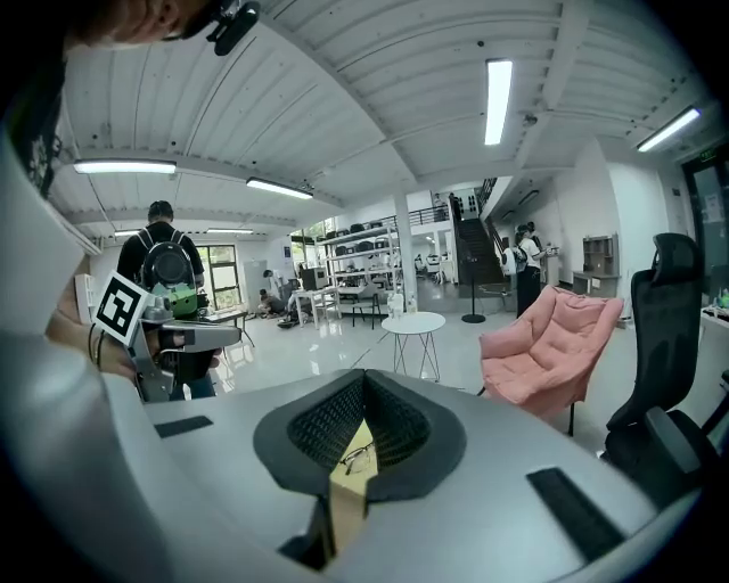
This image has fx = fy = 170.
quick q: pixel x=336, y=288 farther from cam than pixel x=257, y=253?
no
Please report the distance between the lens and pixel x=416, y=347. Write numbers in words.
two hundred sixteen centimetres
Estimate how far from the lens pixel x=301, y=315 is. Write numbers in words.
three hundred seventy-six centimetres
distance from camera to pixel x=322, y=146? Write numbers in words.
two hundred centimetres
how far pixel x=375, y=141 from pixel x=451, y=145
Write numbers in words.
one hundred twenty centimetres
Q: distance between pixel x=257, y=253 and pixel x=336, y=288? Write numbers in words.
three hundred fifty-seven centimetres
